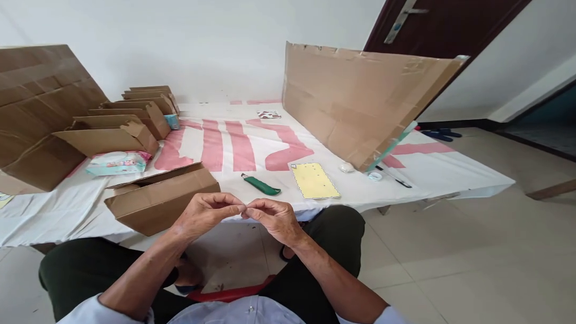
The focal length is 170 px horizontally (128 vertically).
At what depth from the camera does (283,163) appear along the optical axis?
655 mm

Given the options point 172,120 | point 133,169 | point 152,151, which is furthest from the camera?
point 172,120

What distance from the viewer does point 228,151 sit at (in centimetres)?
68.5

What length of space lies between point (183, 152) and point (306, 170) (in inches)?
20.34

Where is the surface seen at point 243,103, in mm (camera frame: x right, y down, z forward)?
(-324, -553, 1179)

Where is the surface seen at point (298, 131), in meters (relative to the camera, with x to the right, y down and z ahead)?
(0.048, -0.203, 0.874)

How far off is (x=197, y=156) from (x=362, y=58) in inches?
26.38

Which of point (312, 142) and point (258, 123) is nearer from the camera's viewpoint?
point (312, 142)

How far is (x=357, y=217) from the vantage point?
1.584 ft

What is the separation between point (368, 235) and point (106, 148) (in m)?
1.301

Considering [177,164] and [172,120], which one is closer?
[177,164]

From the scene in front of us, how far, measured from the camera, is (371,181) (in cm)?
63.1

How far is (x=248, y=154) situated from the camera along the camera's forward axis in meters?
0.679

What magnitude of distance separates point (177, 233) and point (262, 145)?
567mm

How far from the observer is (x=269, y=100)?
1.207 metres

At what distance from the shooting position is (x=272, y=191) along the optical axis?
0.520 metres

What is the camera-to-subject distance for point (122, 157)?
0.483 meters

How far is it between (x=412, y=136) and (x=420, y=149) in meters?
0.129

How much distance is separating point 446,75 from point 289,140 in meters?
0.513

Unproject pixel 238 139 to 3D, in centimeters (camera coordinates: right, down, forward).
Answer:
(-23.4, -13.9, 75.8)

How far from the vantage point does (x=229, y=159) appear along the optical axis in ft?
2.105

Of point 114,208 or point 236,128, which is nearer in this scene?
point 114,208

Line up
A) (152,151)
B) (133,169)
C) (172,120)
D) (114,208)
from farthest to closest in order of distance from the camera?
(172,120) > (152,151) > (133,169) > (114,208)
